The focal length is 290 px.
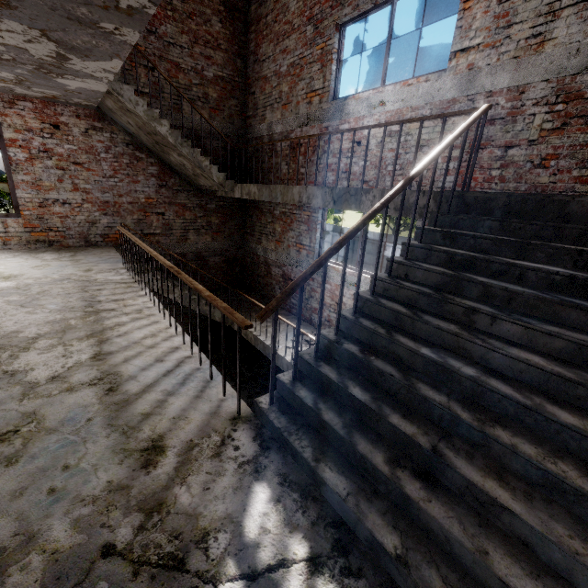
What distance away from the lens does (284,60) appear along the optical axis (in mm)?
7344

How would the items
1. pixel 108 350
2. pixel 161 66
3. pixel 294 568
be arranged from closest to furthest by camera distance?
pixel 294 568 < pixel 108 350 < pixel 161 66

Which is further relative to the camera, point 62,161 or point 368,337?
point 62,161

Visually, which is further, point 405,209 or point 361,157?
point 361,157

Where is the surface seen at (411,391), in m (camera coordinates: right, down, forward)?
(0.74, 0.61, 1.85)

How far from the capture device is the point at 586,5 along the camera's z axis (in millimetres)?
3279

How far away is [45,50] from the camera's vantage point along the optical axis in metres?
3.85

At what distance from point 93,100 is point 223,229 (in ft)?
14.6

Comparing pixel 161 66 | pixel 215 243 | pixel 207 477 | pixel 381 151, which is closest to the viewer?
pixel 207 477

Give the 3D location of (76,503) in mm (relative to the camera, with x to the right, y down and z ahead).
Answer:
(-1176, 1132, 1592)

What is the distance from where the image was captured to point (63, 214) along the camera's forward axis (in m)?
7.14

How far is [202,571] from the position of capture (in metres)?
1.35

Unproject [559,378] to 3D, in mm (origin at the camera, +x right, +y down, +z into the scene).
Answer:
(1418, 448, 1567)

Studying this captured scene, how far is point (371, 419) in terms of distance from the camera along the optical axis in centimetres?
188

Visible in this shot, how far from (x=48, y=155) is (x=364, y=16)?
288 inches

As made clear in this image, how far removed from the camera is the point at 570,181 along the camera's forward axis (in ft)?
11.8

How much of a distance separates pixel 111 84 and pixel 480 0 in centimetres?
586

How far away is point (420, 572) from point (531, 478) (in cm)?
68

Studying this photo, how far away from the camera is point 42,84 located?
5.25 meters

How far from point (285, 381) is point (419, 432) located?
3.24 ft

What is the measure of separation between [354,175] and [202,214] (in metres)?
5.08

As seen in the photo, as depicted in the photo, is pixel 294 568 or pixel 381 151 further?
pixel 381 151

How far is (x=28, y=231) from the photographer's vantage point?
6.85m
